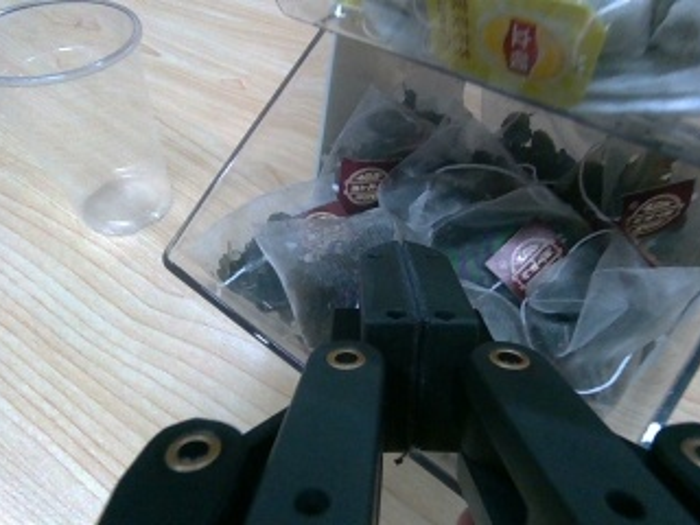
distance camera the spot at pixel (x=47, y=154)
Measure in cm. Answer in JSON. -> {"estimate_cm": 20.1}
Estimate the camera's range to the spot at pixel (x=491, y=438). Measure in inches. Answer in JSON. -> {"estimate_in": 2.6}
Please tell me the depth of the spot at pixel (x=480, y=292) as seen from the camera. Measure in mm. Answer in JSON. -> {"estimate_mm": 135}
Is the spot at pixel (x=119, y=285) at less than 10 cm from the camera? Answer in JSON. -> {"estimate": false}
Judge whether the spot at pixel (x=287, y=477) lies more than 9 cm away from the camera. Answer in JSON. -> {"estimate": false}
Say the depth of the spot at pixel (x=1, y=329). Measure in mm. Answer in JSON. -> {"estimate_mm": 211}
